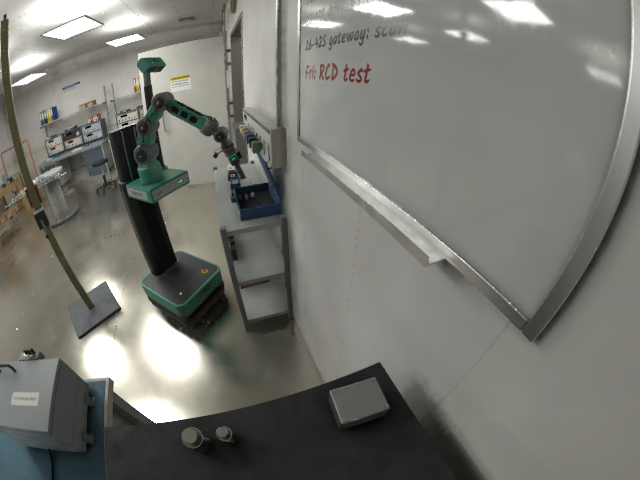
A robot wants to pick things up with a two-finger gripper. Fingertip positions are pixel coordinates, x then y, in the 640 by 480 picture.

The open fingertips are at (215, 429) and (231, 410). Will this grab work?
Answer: No

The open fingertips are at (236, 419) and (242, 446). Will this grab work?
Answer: No

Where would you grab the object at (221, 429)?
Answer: [[219, 446], [236, 427]]

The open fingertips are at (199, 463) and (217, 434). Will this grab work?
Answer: No

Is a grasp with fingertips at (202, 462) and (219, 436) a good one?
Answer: No

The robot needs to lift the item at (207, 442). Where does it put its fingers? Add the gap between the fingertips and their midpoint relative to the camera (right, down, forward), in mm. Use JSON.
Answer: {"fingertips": [[188, 454], [205, 428]], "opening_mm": 59, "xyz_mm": [-207, 339, 325]}

